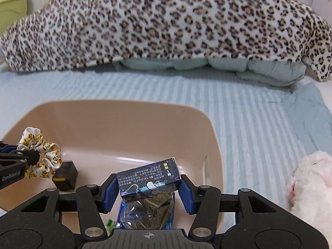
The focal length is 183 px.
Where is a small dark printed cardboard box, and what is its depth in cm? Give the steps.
Location: (149, 179)
Opposite edges: (119, 189), (179, 172)
Apparent span = √((179 − 119)² + (189 − 172)²) = 62 px
True span ≈ 4.5 cm
Distance from the camera = focal length × true span ÷ apparent span = 183 × 4.5 ÷ 62 = 13.3 cm
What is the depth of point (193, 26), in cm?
44.5
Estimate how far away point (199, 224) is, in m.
0.06
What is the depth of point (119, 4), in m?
0.45
